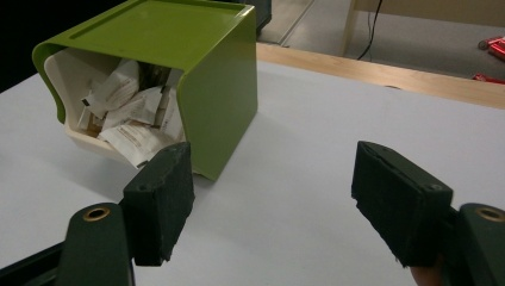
Tell me how long the thin white paper sachet seen at (106, 98) is, end to end. A rough figure will do.
Answer: 6 cm or so.
In this picture, how far from the camera is the green box? A rough figure will do.
Answer: Estimated at 21 cm.
Judging from the image, how far is the thin white paper sachet seen at (106, 98) from the green box seen at (192, 36)? A rough figure will do.
Answer: ~9 cm
